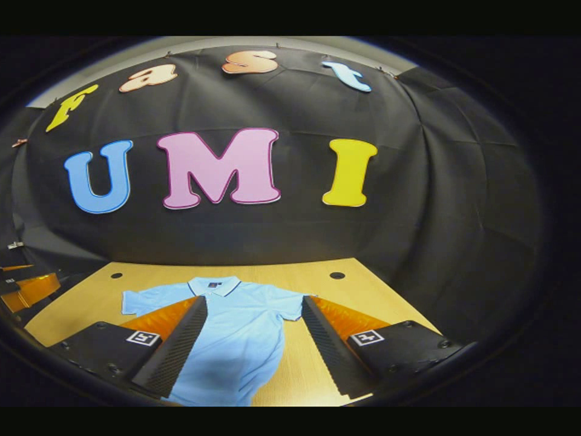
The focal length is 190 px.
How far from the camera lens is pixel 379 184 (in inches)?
25.19

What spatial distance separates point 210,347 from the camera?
27.2cm

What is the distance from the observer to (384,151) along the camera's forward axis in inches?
22.69

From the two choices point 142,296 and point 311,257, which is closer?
point 142,296

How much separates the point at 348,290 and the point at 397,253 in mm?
433

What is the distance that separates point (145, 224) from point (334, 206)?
696mm

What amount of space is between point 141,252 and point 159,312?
0.71 m

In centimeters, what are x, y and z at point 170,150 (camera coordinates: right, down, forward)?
(-34.0, -24.2, 42.0)

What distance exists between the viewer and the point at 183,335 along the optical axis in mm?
69

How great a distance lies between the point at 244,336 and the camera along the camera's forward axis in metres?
0.33

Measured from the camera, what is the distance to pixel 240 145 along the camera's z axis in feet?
1.56

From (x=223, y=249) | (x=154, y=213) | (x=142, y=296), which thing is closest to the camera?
(x=142, y=296)

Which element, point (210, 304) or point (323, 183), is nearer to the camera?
point (210, 304)

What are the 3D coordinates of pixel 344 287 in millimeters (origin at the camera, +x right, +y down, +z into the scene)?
(200, 263, 573)

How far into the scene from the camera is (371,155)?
576 millimetres

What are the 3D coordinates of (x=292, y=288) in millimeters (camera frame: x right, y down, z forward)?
(13, 264, 571)

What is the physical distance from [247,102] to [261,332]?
69.7 centimetres

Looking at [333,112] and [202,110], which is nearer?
[202,110]

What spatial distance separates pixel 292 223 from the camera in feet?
2.13

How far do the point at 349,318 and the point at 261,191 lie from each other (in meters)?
0.51

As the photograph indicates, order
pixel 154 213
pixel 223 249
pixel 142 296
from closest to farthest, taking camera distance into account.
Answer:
pixel 142 296
pixel 154 213
pixel 223 249

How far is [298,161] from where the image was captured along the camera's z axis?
542 millimetres

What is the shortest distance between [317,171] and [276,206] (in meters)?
0.19
